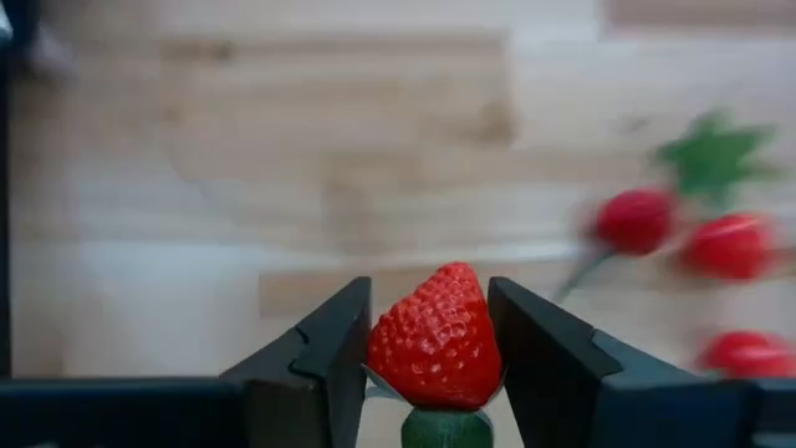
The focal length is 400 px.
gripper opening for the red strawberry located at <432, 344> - 0.03 meters
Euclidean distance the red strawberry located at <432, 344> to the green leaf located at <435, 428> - 0.02 meters
